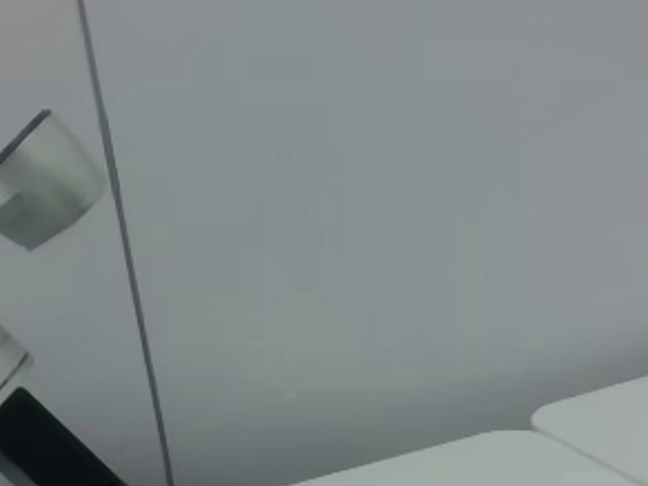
The distance from the grey panelled wall located at (422, 132) to pixel (138, 7) is 19 centimetres.
Going straight from pixel (81, 358) to pixel (218, 298) covers 9 centimetres.
From the viewpoint of this photo, the grey panelled wall located at (422, 132) is 83 centimetres away.
Pixel (81, 358) lies at roughly 80 centimetres from the camera.
